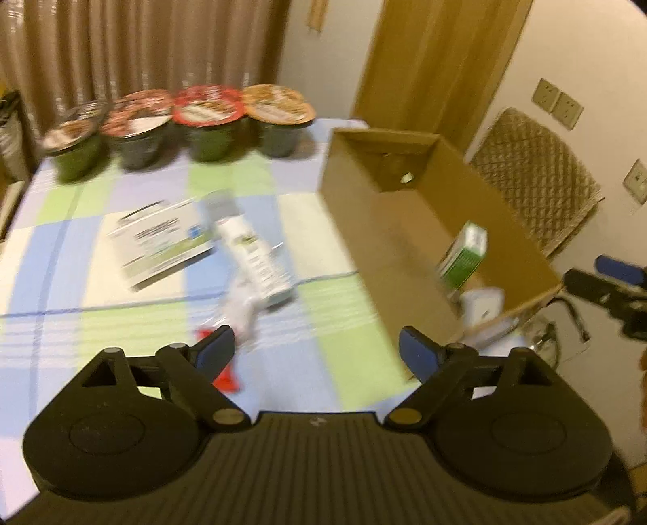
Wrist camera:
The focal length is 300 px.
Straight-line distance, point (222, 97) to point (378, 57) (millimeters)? 391
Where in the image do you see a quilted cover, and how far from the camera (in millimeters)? (538, 178), 664 mm
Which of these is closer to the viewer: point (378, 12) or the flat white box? flat white box
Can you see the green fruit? No
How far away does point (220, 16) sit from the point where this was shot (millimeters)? 977
